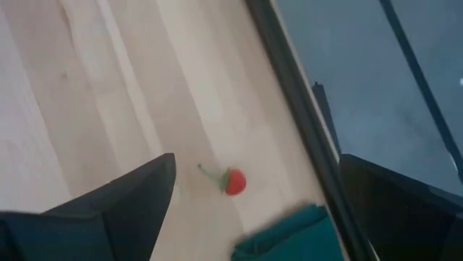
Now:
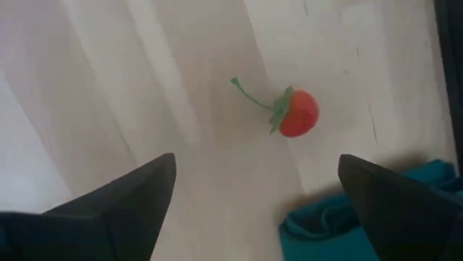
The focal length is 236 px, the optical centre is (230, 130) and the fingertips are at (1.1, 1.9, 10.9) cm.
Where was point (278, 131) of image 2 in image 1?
[224, 192]
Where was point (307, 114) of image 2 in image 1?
[240, 182]
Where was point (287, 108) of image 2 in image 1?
[228, 179]
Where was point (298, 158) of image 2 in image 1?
[238, 208]
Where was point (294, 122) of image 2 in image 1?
[233, 187]
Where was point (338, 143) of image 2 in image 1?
[261, 198]
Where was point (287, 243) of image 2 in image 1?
out of view
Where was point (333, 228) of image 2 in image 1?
[260, 250]
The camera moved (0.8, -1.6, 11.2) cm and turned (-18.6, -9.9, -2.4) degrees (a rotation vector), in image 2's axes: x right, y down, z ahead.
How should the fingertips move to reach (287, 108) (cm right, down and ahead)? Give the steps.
In image 1: (228, 179)
Lens distortion: small
Corrected for the turn = (228, 179) rotated by (18.6, 9.9, 2.4) degrees = (269, 102)
Disparity in x = 269 − 287 = -18 px
Pixels from centre = 269 − 230 = 39 px
Depth = (focal length × move right − pixels from centre × move ahead) / disparity = (236 × 0.8 − 39 × 11.2) / (-18) = (188.8 − 436.8) / (-18) = -248 / (-18) = 13.8 cm
Right of the camera = (x − centre x) × depth / focal length = (287 − 230) × 13.8 / 236 = 3.3 cm
Down from the camera = (y − centre y) × depth / focal length = (108 − 130) × 13.8 / 236 = -1.3 cm
From the fingertips = (right, down, depth) − fingertips = (3.3, -1.3, 13.8) − (1.1, 1.9, 10.9) = (2.2, -3.2, 2.9) cm
If I closed now, would that point be between the fingertips? no
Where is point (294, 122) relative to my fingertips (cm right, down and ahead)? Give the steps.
In image 1: (233, 187)
Lens distortion: small
Corrected for the turn = (233, 187) rotated by (18.6, 9.9, 2.4) degrees = (273, 110)
Disparity in x = 273 − 294 = -21 px
Pixels from centre = 273 − 230 = 43 px
Depth = (focal length × move right − pixels from centre × move ahead) / disparity = (236 × 0.8 − 43 × 11.2) / (-21) = (188.8 − 481.6) / (-21) = -292.8 / (-21) = 13.9 cm
Right of the camera = (x − centre x) × depth / focal length = (294 − 230) × 13.9 / 236 = 3.8 cm
Down from the camera = (y − centre y) × depth / focal length = (122 − 130) × 13.9 / 236 = -0.5 cm
From the fingertips = (right, down, depth) − fingertips = (3.8, -0.5, 13.9) − (1.1, 1.9, 10.9) = (2.7, -2.4, 3.0) cm
If I closed now, would that point be between the fingertips? no
